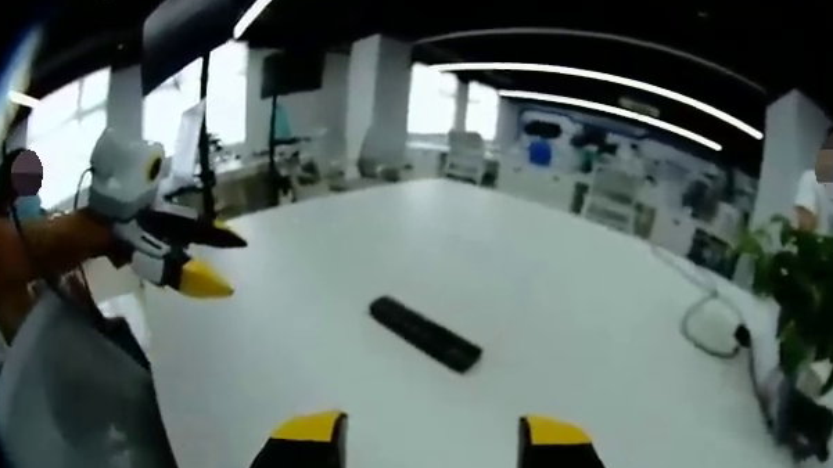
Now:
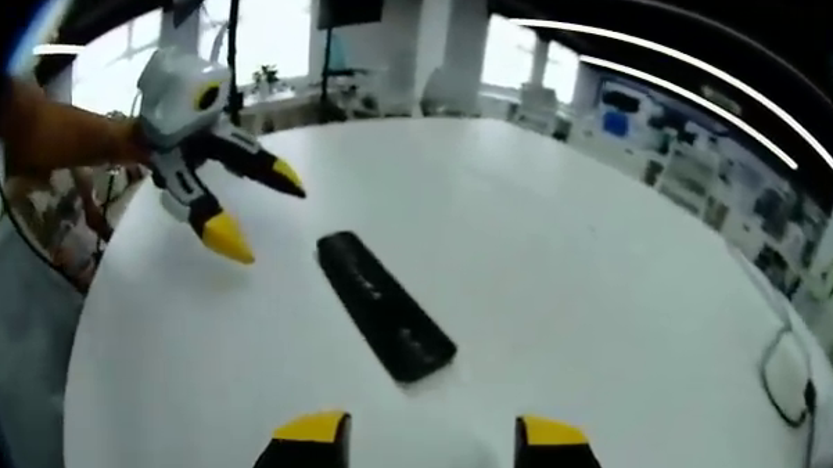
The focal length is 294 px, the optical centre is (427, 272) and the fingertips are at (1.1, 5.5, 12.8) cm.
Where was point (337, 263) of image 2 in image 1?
[388, 315]
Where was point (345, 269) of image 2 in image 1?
[390, 317]
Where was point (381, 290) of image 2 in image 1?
[414, 323]
